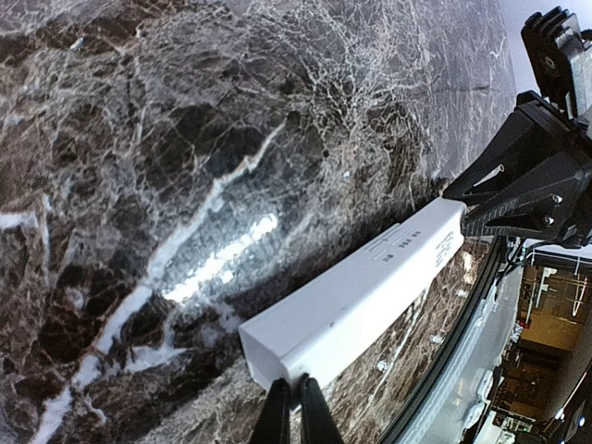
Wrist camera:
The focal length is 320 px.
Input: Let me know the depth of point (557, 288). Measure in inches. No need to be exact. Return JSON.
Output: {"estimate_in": 125}
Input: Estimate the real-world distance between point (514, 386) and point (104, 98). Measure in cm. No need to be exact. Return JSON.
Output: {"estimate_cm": 572}
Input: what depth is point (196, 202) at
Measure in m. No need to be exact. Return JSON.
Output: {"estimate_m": 0.09}
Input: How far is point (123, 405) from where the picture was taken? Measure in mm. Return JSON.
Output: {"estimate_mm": 78}
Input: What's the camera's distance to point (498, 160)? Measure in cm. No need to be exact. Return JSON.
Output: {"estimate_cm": 16}
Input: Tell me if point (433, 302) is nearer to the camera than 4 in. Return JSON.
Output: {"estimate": false}
